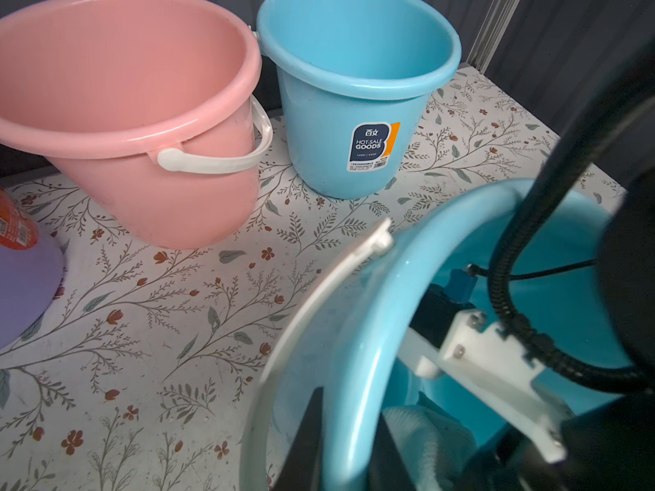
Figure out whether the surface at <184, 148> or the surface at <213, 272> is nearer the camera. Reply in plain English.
Looking at the surface at <213, 272> and the surface at <184, 148>, the camera sits closer to the surface at <184, 148>.
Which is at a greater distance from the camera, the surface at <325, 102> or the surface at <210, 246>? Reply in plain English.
Seen from the camera, of the surface at <325, 102> and the surface at <210, 246> the further one is the surface at <210, 246>.
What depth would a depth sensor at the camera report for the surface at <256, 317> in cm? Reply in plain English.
Measured from the camera, the surface at <256, 317> is 31.5 cm away.
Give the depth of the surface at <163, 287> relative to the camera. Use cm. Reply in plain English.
From the viewpoint of this photo, the surface at <163, 287> is 32.7 cm away.
